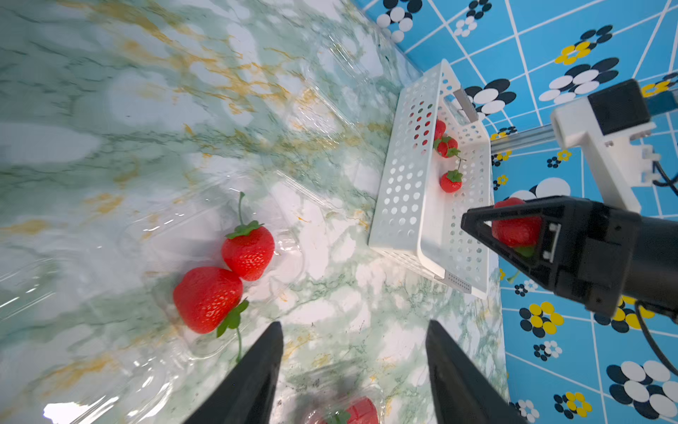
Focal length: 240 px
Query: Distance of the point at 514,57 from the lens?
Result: 48.7 centimetres
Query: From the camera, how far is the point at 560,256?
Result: 17.6 centimetres
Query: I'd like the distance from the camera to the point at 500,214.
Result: 20.7 centimetres
